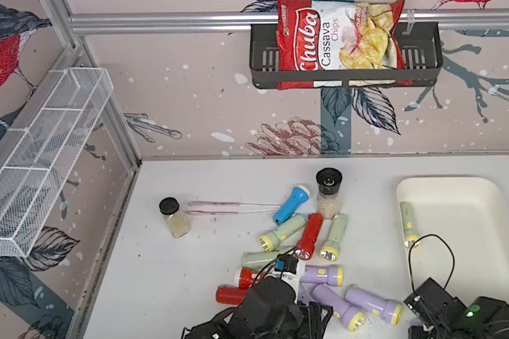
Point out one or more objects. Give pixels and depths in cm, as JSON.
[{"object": "aluminium frame profile", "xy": [419, 21], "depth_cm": 95.8}, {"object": "red cassava chips bag", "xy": [312, 34], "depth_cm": 88.6}, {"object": "white wire mesh shelf", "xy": [4, 219], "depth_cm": 71.1}]
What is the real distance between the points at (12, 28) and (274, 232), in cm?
65.8
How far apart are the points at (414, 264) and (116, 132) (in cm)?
85.7
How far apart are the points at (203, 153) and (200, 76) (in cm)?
25.7
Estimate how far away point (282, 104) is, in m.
1.158
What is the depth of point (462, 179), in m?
1.081
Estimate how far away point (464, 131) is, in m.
1.233
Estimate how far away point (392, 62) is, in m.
0.887
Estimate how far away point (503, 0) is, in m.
0.946
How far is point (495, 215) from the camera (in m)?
1.086
